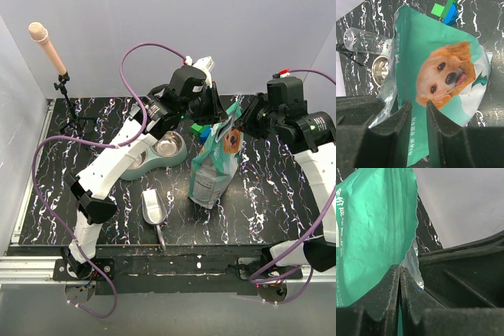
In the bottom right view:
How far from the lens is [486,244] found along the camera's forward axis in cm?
16.6

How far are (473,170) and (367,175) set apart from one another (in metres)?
0.429

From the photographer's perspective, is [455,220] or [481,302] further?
[455,220]

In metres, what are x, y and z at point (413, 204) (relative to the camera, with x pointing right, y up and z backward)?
(-0.005, 0.036, -0.161)

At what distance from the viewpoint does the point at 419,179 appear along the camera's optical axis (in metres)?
0.659

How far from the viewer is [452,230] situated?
0.673 m

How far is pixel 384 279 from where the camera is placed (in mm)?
114

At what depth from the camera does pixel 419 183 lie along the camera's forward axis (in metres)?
0.666

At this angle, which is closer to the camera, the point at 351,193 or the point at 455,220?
the point at 351,193

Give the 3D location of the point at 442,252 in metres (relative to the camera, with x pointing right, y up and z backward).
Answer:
(0.019, -0.001, -0.181)

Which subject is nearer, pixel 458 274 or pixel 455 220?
pixel 458 274

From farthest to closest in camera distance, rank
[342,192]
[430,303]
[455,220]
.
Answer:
[455,220], [342,192], [430,303]

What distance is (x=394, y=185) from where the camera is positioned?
0.163 m

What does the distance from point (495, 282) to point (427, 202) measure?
553 mm

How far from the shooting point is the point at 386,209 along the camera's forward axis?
16.8 cm

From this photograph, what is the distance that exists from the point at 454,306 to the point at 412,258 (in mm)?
48

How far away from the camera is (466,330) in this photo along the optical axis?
33mm

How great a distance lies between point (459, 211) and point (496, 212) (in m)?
0.104

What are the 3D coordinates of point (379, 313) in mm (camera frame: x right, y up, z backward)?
(-13, -20, -71)

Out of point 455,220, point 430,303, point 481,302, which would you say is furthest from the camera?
point 455,220

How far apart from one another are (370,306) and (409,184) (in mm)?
108

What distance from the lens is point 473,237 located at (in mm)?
636

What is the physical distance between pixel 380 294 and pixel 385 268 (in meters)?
0.072
